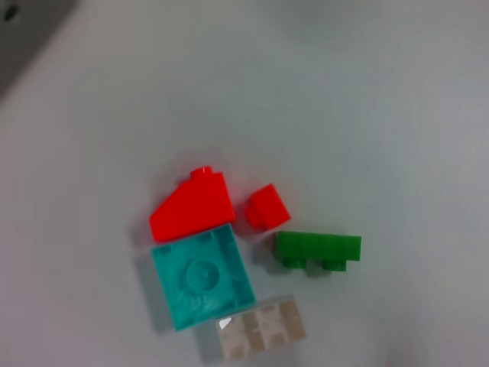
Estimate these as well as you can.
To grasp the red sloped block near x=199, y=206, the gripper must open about 20mm.
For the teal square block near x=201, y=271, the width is 32mm.
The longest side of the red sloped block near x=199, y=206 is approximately 30mm.
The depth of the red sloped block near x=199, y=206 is 177mm.
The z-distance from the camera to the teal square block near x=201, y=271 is 179mm.
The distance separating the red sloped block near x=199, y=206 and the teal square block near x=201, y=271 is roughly 25mm.
